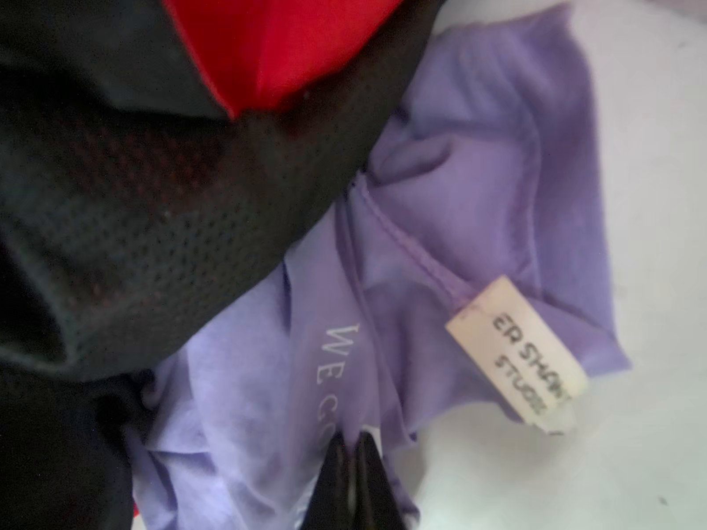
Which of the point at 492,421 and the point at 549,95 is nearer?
the point at 549,95

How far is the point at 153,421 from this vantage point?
10.2 cm

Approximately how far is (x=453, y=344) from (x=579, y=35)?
0.078 metres

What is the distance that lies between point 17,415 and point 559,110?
13.1 cm

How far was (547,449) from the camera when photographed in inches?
3.14

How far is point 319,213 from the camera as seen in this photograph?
7.5cm

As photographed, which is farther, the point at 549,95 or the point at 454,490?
the point at 454,490

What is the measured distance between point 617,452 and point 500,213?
6.3cm

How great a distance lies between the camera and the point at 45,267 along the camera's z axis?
0.051 meters

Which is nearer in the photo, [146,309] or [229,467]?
[146,309]

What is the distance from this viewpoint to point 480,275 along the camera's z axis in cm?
7.4

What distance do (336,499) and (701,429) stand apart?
0.082 m

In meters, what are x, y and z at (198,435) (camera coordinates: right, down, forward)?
(-0.052, 0.054, 0.097)

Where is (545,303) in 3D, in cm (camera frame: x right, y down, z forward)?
(4.5, 0.9, 7.1)

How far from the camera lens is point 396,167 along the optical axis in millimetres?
82

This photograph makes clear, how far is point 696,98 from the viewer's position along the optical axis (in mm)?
66

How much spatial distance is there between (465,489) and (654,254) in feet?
0.260

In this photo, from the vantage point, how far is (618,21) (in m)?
0.072

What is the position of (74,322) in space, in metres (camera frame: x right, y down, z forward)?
(-0.050, 0.010, 0.052)

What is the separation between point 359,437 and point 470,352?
0.128 feet

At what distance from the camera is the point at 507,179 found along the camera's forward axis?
0.073m
